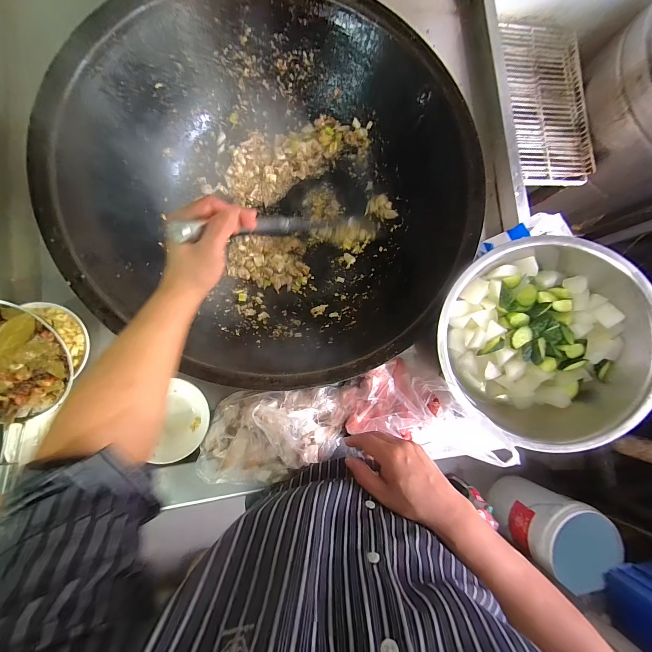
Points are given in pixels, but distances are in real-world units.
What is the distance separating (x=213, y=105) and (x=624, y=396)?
1.071m

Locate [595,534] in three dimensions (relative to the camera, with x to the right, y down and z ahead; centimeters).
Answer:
(95.9, 74.2, 104.1)

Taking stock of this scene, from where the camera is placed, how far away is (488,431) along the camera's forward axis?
0.473 meters

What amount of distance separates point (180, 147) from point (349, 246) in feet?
1.566

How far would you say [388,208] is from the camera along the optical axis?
77.9 cm

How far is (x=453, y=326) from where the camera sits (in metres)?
0.626

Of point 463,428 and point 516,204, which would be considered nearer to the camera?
point 463,428

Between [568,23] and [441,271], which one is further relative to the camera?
[568,23]

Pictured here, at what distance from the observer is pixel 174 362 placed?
13.73 inches

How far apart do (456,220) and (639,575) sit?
130.3cm

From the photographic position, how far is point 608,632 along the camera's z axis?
84.7 cm

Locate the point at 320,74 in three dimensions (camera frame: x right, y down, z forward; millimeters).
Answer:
(-15, -610, 711)

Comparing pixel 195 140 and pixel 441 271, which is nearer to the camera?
pixel 441 271

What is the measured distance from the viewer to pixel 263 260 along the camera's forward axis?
78.1 centimetres

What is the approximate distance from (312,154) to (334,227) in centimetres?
20.7

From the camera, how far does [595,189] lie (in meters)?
1.016

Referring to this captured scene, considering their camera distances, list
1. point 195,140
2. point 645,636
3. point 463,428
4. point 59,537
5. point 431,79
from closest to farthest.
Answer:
point 59,537
point 463,428
point 431,79
point 195,140
point 645,636

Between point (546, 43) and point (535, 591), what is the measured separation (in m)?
1.419

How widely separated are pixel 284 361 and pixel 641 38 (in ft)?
4.166

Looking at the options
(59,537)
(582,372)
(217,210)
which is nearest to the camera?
(59,537)

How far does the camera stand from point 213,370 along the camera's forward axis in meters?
0.505

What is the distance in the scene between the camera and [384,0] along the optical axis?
2.361 feet

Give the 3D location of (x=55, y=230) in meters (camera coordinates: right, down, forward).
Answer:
(-0.453, -0.159, 0.491)
